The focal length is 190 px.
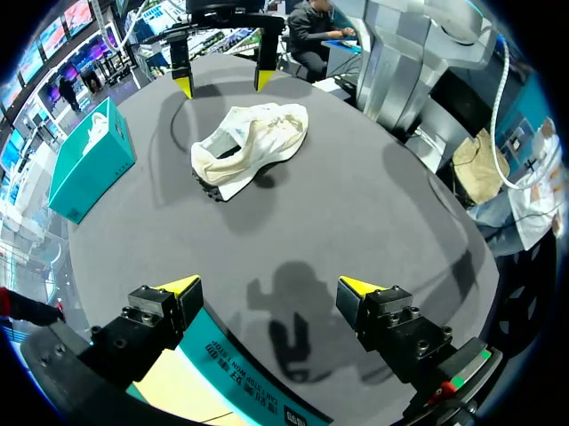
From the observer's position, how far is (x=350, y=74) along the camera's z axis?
0.931 m

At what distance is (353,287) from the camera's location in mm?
91

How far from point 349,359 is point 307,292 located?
0.156m

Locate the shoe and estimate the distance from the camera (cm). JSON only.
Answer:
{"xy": [252, 146], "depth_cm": 30.7}

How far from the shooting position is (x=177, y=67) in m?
0.147

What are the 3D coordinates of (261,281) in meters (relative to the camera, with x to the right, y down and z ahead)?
(-0.028, 0.115, 0.295)

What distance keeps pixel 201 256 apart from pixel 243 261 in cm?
7.8

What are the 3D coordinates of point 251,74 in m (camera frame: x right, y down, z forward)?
(-0.103, -0.516, 0.563)

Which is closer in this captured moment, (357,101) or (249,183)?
(249,183)

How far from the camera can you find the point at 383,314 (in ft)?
0.206

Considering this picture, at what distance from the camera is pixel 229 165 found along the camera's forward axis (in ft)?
0.986

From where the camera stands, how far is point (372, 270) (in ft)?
0.979

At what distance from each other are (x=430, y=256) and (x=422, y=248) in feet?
0.098

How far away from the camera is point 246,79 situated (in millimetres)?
547

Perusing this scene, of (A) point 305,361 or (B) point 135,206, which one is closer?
(A) point 305,361

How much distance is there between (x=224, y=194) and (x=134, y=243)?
0.234 m

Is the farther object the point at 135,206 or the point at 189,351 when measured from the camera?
the point at 135,206

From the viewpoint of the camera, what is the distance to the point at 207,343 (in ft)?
0.616
